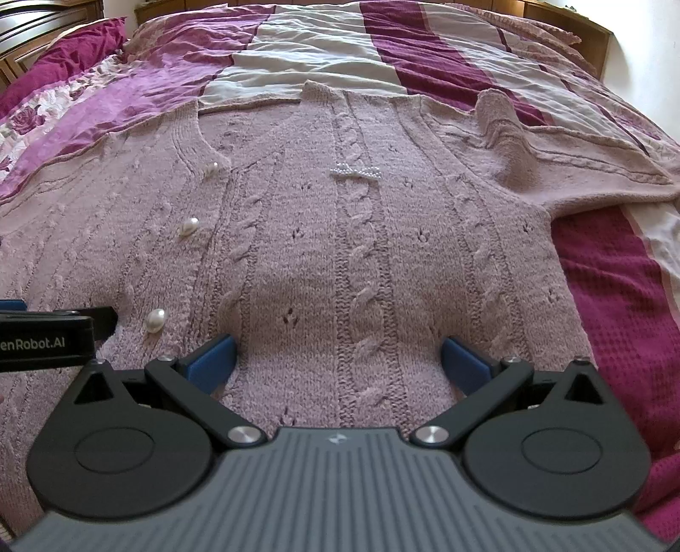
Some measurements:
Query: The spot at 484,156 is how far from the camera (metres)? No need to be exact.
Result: Approx. 0.24 metres
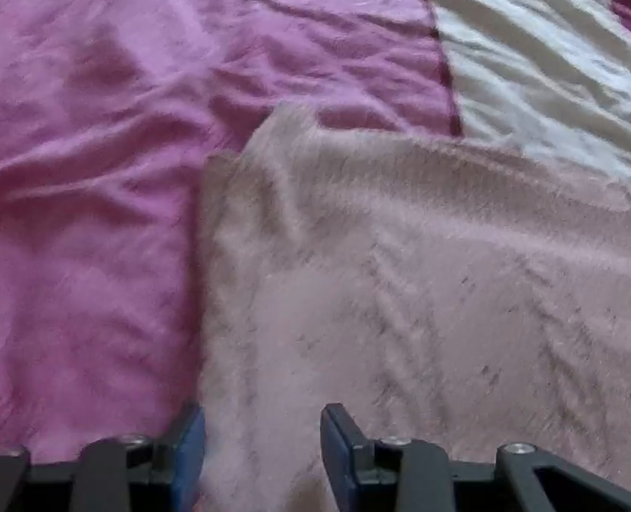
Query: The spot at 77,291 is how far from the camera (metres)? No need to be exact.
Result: Approx. 0.21 metres
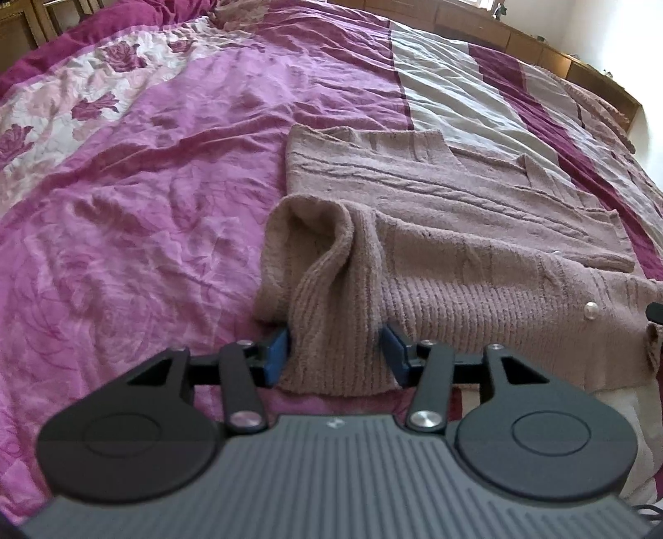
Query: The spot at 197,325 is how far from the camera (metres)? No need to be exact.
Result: Approx. 0.16 metres
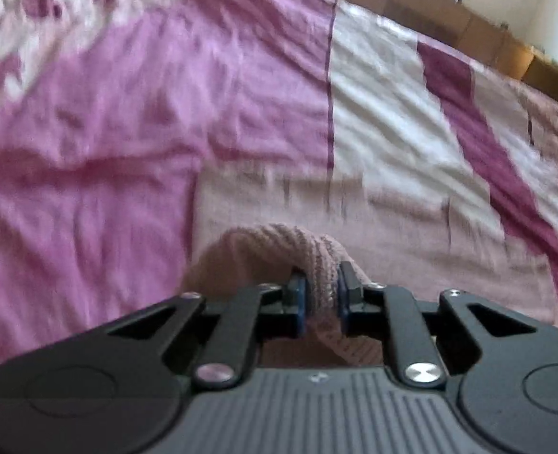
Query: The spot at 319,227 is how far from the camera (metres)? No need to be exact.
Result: Approx. 0.35 metres
